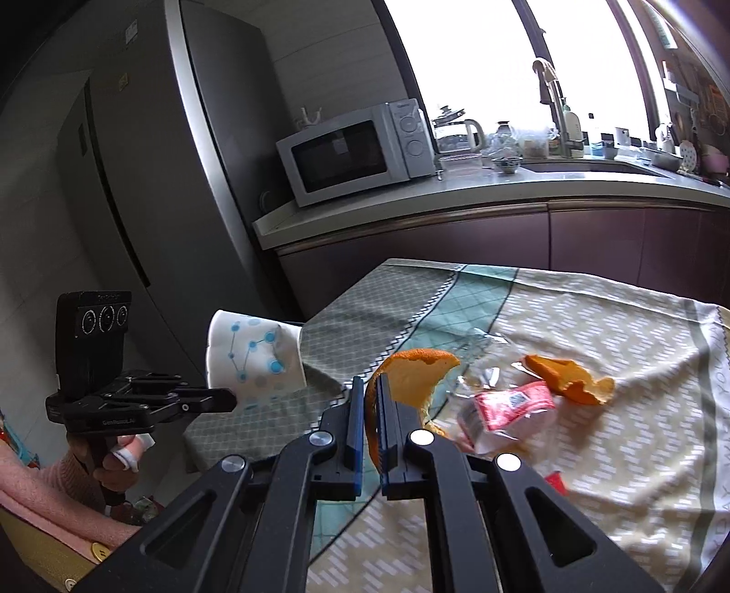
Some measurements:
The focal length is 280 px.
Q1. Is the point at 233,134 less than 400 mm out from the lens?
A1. no

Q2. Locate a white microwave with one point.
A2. 355,153

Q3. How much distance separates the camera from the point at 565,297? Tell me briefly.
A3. 291 mm or so.

